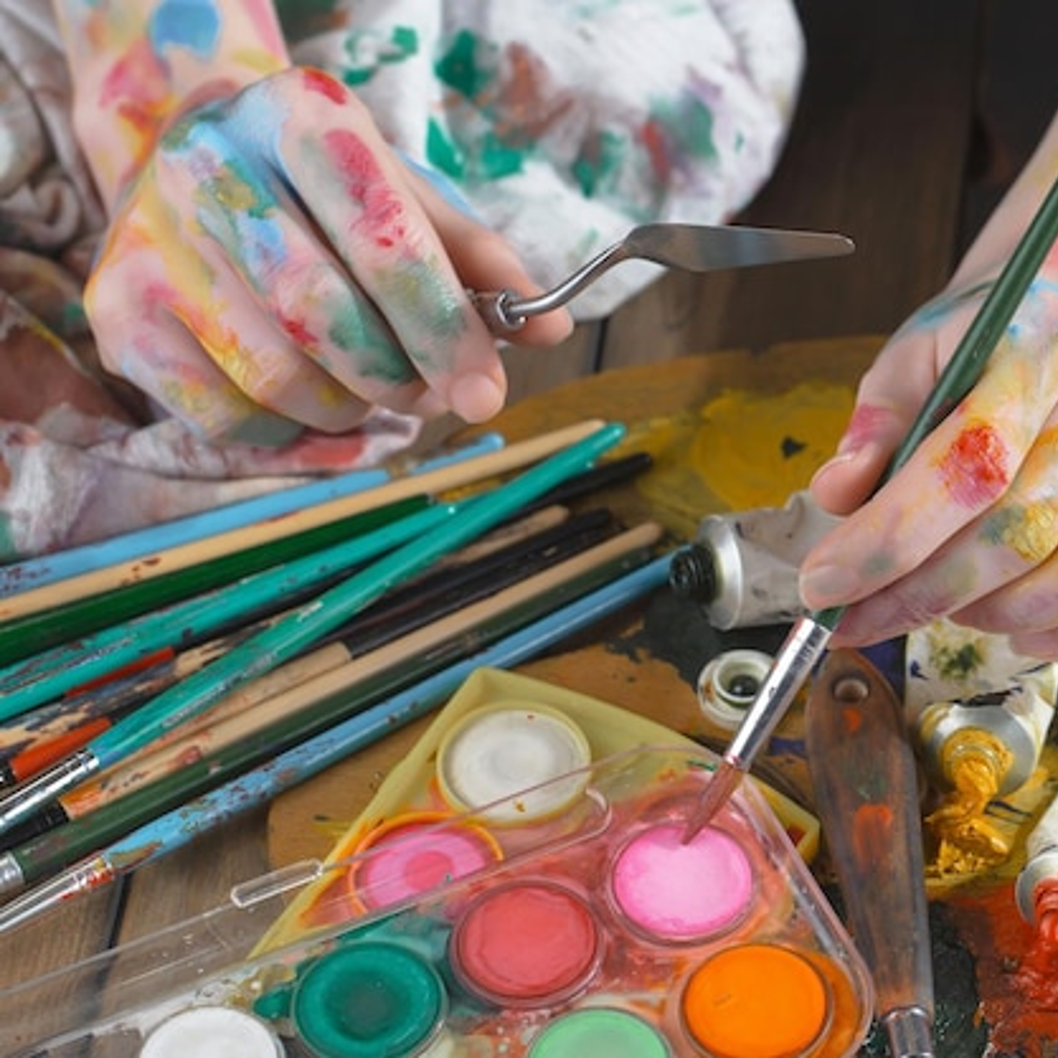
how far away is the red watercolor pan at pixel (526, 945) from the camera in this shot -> 0.522m
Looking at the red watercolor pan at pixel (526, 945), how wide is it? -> 0.028m
